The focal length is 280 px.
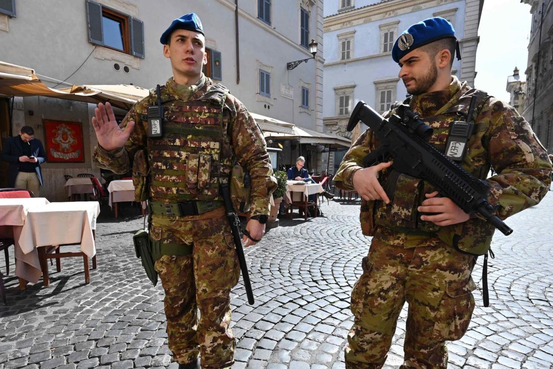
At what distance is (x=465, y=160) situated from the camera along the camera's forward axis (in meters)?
1.34

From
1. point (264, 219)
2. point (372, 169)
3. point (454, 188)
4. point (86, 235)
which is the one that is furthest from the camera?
point (86, 235)

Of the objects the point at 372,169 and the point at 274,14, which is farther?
the point at 274,14

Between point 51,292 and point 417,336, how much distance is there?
3.37 m

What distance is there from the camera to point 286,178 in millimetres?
6129

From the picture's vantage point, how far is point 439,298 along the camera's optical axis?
1.33 metres

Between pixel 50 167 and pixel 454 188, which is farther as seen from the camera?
pixel 50 167

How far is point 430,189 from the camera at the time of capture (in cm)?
137

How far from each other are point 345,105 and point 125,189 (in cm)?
2177

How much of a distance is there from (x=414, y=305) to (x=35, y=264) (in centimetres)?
348

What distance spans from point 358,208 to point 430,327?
742 cm

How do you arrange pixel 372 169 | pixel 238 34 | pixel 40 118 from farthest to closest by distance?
pixel 238 34
pixel 40 118
pixel 372 169

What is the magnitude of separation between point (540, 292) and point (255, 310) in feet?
9.68

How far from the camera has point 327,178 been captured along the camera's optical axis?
9453mm

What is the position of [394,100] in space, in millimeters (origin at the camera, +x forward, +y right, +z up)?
(21828, 9163, 6540)

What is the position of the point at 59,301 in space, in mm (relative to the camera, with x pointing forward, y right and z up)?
(2697, -2075, -1119)

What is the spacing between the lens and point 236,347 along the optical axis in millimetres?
2064

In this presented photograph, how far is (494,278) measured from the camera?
326 centimetres

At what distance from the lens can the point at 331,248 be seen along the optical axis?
4.44 m

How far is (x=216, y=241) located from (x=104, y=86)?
21.9ft

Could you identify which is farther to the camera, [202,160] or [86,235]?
[86,235]

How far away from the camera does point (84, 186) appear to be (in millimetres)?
6906

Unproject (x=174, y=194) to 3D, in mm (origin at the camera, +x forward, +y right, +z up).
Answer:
(1632, -590, -61)
